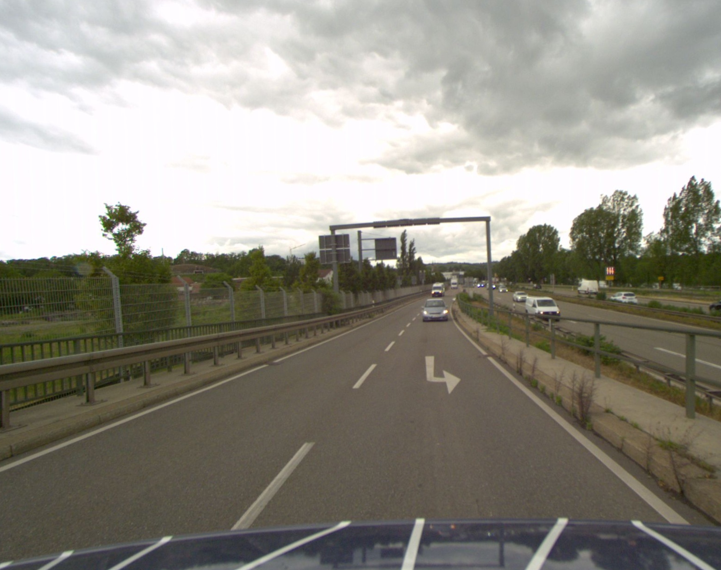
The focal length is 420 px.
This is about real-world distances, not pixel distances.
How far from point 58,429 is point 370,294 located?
35602 millimetres

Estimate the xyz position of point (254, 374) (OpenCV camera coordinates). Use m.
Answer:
(-2.61, 2.27, 11.05)

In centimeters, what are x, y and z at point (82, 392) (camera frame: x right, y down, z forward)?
(-422, 168, 713)

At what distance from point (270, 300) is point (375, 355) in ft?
18.3

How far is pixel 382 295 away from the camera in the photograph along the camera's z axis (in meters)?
48.4

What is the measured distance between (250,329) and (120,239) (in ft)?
14.8

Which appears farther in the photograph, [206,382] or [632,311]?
[632,311]

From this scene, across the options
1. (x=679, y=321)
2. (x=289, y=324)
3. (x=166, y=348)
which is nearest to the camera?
(x=166, y=348)

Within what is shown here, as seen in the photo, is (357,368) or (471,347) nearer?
(357,368)

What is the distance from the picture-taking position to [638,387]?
12.7 m

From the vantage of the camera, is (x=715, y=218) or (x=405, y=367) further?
(x=715, y=218)

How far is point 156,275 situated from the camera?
12.6 m

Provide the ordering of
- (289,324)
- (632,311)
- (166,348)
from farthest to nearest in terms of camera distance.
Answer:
(632,311), (289,324), (166,348)

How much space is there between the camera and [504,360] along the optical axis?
10.0 metres

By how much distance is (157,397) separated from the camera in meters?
8.16

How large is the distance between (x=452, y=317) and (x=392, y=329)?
32.4ft

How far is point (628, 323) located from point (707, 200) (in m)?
54.2

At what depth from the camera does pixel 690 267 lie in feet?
216

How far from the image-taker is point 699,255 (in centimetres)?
6568

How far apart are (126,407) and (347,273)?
27.9 metres

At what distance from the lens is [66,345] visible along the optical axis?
8.03 meters

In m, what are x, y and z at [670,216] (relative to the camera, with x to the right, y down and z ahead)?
(57.54, -12.76, 71.72)

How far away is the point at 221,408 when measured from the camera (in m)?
7.53
